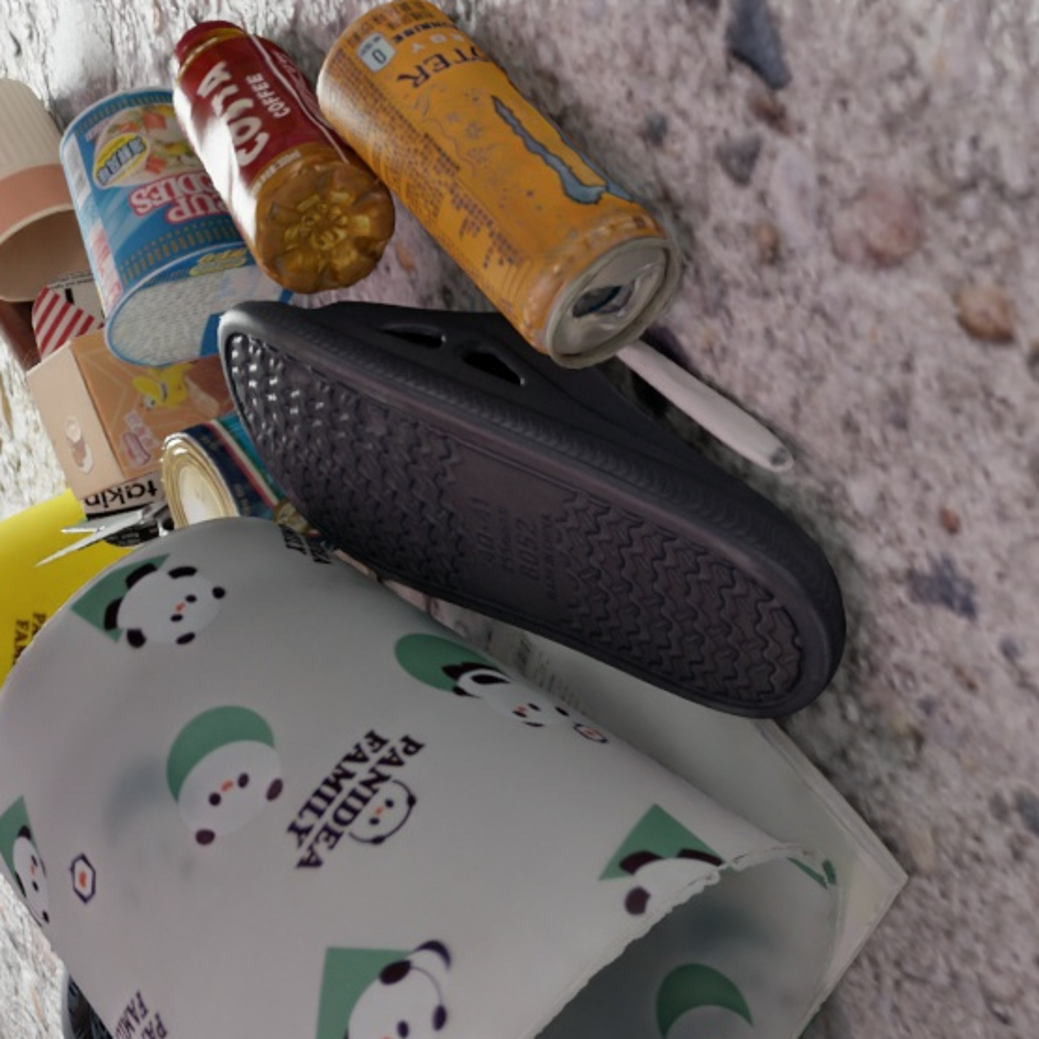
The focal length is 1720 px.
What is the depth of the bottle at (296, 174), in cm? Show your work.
Edges: (182, 35), (364, 279)
Actual size ~ 12.6 cm
Apparent size = sqrt((364 - 182)**2 + (279 - 35)**2) = 304 px
Distance = focal length * actual size / apparent size = 1720 * 12.6 / 304 = 71.3 cm
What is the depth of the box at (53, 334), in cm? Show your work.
Edges: (58, 281), (123, 542)
Actual size ~ 15.8 cm
Apparent size = sqrt((123 - 58)**2 + (542 - 281)**2) = 269 px
Distance = focal length * actual size / apparent size = 1720 * 15.8 / 269 = 101.0 cm
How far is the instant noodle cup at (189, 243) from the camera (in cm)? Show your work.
Edges: (75, 117), (216, 354)
Actual size ~ 13.3 cm
Apparent size = sqrt((216 - 75)**2 + (354 - 117)**2) = 276 px
Distance = focal length * actual size / apparent size = 1720 * 13.3 / 276 = 82.9 cm
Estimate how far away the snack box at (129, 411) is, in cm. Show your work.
Edges: (51, 449), (223, 372)
Actual size ~ 10.0 cm
Apparent size = sqrt((223 - 51)**2 + (449 - 372)**2) = 188 px
Distance = focal length * actual size / apparent size = 1720 * 10.0 / 188 = 91.5 cm
